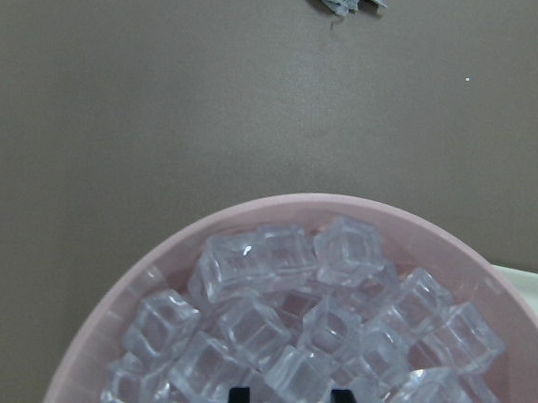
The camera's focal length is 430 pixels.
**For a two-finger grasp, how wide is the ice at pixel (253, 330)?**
1.1 in

